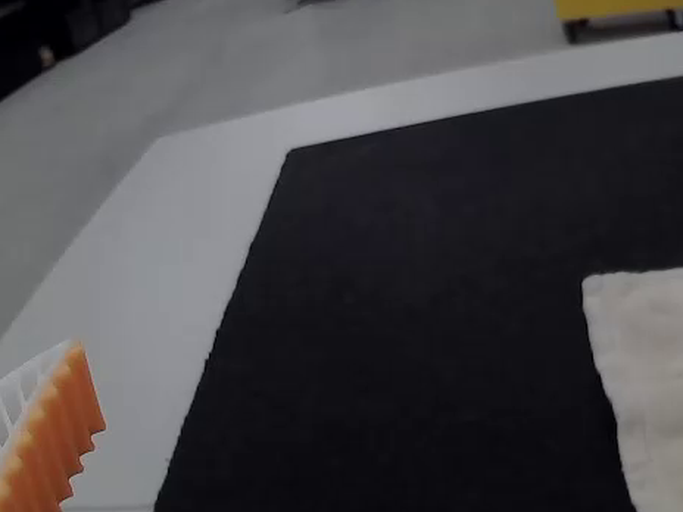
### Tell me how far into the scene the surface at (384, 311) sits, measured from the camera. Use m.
0.548 m or so.

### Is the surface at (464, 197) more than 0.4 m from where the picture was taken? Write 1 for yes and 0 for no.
1

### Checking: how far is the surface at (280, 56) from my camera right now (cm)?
479.5 cm or so.

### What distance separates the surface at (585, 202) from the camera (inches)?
Around 24.0 in.

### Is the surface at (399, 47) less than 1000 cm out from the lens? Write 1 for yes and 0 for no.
1

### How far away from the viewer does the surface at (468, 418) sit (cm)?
The depth is 42.7 cm.

